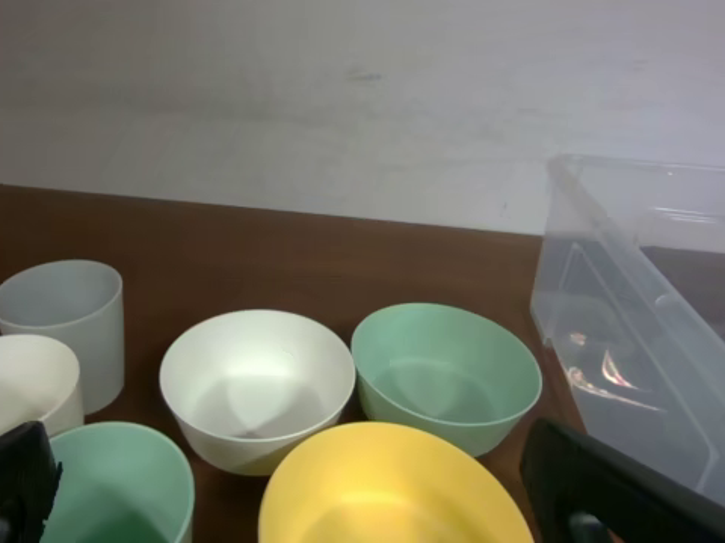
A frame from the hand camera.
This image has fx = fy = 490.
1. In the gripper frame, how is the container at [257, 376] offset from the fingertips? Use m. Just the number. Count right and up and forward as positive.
[-0.027, -0.151, 0.214]
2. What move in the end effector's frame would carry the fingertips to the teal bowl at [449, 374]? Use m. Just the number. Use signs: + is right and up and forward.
[0.115, -0.157, 0.224]
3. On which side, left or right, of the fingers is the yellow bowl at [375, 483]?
right
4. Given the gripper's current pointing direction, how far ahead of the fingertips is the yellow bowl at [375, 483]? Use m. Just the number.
0.118
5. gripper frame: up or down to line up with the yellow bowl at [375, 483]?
down
